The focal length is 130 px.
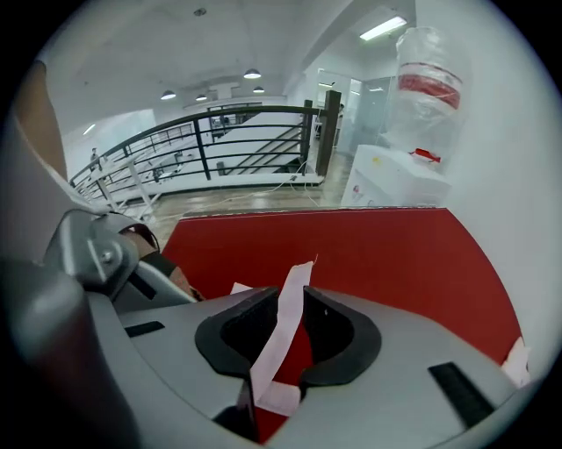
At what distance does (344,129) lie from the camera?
3135mm

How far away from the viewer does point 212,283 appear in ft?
0.45

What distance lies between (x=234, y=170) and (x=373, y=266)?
229.2cm

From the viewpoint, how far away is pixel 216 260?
16.0 cm

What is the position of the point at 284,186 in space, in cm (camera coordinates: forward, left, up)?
(192.6, 3.2, 54.1)

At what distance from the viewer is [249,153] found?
1900 millimetres

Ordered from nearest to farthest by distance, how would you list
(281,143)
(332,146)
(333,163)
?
(332,146) < (281,143) < (333,163)

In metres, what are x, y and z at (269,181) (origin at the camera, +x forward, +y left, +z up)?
(1.913, 0.267, 0.607)

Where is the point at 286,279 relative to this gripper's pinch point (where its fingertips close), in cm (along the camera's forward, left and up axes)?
(3.9, -0.6, -1.2)

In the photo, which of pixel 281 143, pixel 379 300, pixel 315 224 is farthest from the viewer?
pixel 281 143

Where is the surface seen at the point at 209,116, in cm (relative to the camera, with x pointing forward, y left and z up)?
(120.8, 93.8, 128.9)

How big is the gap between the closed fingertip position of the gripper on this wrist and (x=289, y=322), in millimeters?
47

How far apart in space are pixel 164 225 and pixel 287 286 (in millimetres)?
1945

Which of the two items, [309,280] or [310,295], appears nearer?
[310,295]

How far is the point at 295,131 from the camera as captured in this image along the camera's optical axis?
1935 millimetres

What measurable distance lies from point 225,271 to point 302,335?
11.3 cm

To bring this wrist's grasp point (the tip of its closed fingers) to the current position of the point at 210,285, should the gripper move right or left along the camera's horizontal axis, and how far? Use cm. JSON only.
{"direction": "left", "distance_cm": 8.4}

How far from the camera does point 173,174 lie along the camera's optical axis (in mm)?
1805

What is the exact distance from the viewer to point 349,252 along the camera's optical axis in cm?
17.3

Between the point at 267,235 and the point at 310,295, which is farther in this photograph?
the point at 267,235

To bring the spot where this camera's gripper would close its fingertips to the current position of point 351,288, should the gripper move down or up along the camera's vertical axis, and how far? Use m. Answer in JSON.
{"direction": "down", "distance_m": 0.023}

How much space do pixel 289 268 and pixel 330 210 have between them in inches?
5.29

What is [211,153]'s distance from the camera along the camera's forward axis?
1734 mm

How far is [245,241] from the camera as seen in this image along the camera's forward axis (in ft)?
0.60

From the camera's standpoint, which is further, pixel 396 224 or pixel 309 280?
pixel 396 224

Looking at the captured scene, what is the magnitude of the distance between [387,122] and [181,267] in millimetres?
625

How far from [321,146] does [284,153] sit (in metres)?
0.67
